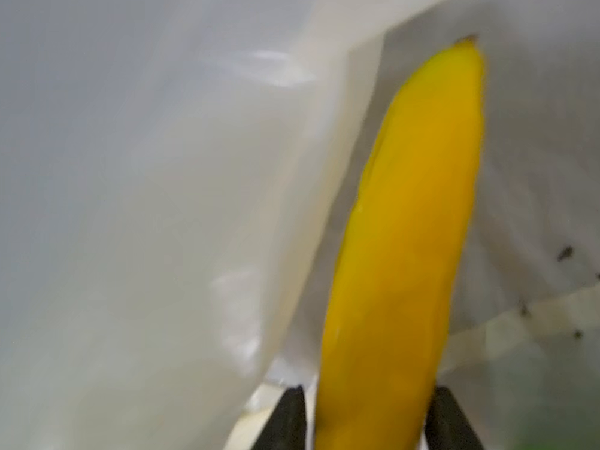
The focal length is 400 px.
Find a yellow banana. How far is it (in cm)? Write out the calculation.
Position in the image: (386, 323)
Edge pixels: (333, 283), (449, 302)
Apparent size = √((449 - 333)² + (302 - 283)²) = 118 px
Actual size ≈ 2.4 cm
Depth = focal length × actual size / apparent size = 400 × 2.4 / 118 = 8.1 cm
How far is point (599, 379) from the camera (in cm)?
9.8
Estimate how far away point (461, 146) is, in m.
0.08
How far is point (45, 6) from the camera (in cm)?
13.2
